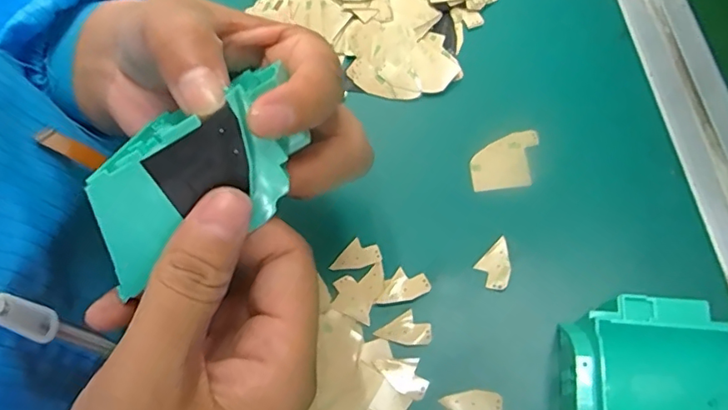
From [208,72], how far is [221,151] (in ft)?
0.079

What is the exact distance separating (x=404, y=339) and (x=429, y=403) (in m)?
0.030

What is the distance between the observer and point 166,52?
16.3 centimetres

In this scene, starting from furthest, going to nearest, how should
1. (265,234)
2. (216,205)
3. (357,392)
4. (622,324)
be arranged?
(357,392)
(622,324)
(265,234)
(216,205)

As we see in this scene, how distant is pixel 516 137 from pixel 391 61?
0.084 metres

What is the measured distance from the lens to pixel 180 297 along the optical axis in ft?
0.488

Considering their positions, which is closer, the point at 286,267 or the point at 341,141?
the point at 286,267

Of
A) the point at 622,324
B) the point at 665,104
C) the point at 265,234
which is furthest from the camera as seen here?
the point at 665,104

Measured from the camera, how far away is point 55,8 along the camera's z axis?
23.5 centimetres

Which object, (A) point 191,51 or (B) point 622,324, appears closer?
(A) point 191,51

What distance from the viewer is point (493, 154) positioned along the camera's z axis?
0.289m

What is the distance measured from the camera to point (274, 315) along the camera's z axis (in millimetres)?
168

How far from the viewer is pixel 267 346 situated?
0.162 m

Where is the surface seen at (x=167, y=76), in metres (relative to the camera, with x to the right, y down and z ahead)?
(-0.059, -0.039, 0.163)

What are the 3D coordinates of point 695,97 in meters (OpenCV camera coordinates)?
(0.179, -0.058, 0.293)

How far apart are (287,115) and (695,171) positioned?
0.718 ft

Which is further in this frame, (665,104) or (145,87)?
(665,104)

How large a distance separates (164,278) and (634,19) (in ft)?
0.983

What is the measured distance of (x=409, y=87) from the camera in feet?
1.020

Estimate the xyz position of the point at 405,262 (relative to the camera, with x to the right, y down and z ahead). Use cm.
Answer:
(2.1, 2.9, 27.1)

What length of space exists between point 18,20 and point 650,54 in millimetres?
318

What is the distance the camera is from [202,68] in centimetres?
16.2

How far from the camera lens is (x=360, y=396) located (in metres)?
0.245
